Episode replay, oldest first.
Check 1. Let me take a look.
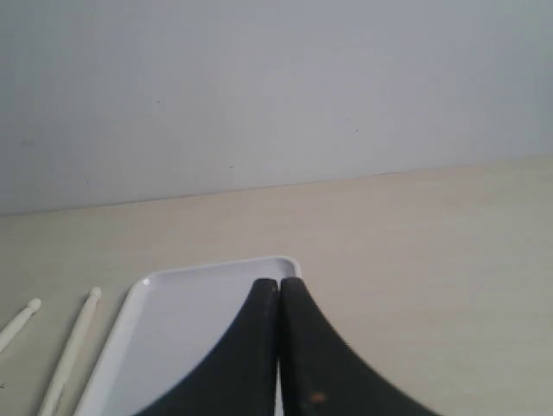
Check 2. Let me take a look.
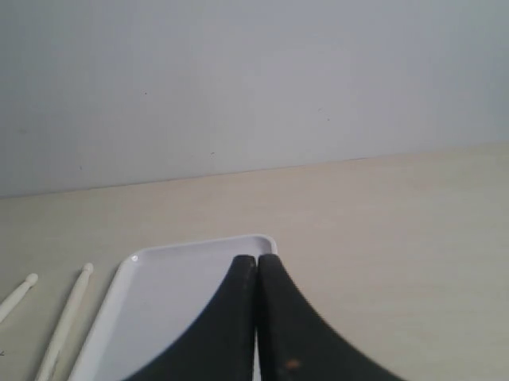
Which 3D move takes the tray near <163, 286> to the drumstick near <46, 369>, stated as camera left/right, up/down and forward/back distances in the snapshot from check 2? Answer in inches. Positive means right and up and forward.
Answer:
-3.4, -2.0, -3.5
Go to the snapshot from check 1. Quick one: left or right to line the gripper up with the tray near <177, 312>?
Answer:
left
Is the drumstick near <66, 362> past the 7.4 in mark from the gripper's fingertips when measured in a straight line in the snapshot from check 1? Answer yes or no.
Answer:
yes
